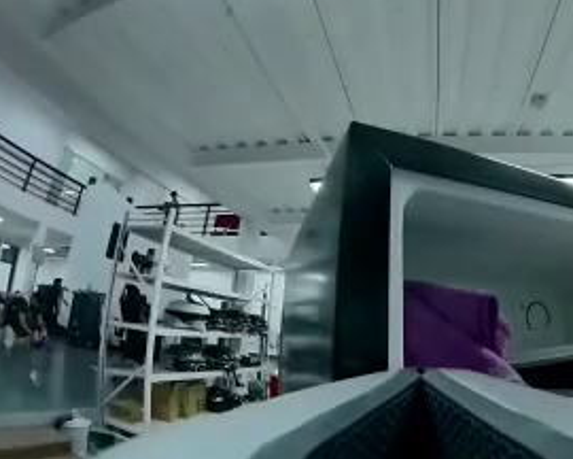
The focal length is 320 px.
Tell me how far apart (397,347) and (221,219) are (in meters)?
5.603

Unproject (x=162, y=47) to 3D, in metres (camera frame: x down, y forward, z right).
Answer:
(-1.228, 2.195, -0.946)

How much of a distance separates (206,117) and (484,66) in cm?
238.0

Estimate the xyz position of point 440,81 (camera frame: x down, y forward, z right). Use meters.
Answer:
(-1.091, 1.987, 1.038)

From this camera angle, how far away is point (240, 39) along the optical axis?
2028mm

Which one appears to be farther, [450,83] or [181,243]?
[181,243]

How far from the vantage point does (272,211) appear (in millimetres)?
4620

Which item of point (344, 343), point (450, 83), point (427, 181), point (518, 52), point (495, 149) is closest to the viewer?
point (344, 343)

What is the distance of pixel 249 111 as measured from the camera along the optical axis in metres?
2.797

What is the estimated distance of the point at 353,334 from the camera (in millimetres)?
116

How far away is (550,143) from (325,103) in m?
2.090

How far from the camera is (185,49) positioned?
2.193 metres

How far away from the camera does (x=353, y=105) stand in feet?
8.089

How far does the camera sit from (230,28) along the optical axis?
1952 mm

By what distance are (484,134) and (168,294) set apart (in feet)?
11.330

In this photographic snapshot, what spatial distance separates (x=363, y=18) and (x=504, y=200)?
6.503ft

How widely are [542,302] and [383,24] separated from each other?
1906mm

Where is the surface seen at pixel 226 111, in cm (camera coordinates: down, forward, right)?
(-100.5, 284.6, -56.1)

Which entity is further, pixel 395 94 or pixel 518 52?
pixel 395 94

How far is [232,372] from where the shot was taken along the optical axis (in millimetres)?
3375

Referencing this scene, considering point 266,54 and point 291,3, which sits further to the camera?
point 266,54

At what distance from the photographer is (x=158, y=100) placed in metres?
2.818

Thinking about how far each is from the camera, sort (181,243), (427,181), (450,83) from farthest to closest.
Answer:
(181,243) > (450,83) > (427,181)
